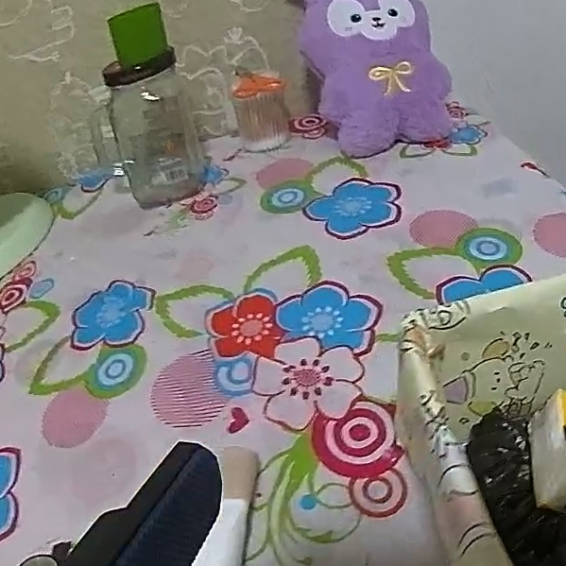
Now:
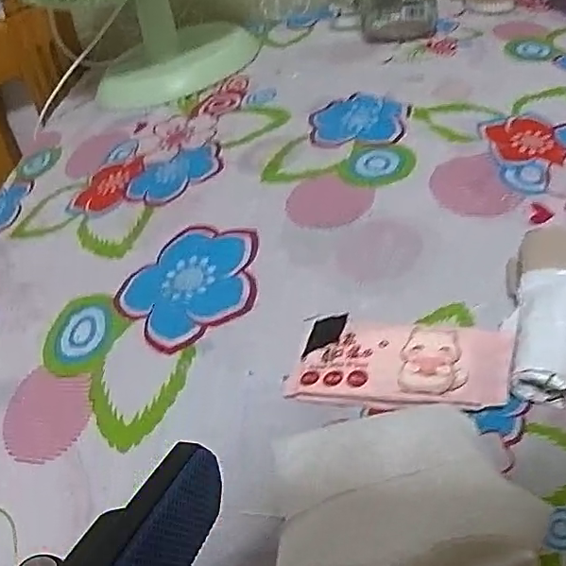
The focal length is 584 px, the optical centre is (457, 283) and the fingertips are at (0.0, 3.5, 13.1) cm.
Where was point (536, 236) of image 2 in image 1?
[223, 453]
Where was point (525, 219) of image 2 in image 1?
[224, 428]
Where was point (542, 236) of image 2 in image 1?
[225, 455]
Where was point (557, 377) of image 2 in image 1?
out of view
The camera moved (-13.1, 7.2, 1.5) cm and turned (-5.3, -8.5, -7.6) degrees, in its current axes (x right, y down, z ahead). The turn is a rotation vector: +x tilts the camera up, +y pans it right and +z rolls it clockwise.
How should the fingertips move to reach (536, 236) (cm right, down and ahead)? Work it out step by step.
In image 1: (223, 453)
Lens distortion: too large to triangulate
Estimated depth ≈ 28.1 cm
Right of the camera = (x − centre x) × depth / focal length = (536 − 457) × 28.1 / 584 = 3.8 cm
Down from the camera = (y − centre y) × depth / focal length = (236 − 283) × 28.1 / 584 = -2.3 cm
Offset = (right, down, depth) − fingertips = (3.8, -2.3, 28.1) − (0.0, 3.5, 13.1) = (3.8, -5.8, 15.0) cm
If I closed now, would that point be between the fingertips? no
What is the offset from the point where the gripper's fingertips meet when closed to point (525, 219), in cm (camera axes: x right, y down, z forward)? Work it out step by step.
In image 1: (224, 428)
Lens distortion: too large to triangulate
Estimated depth ≈ 31.6 cm
Right of the camera = (x − centre x) × depth / focal length = (525 − 457) × 31.6 / 584 = 3.7 cm
Down from the camera = (y − centre y) × depth / focal length = (219 − 283) × 31.6 / 584 = -3.5 cm
Offset = (right, down, depth) − fingertips = (3.7, -3.5, 31.6) − (0.0, 3.5, 13.1) = (3.7, -7.0, 18.5) cm
If I closed now, would that point be between the fingertips? no
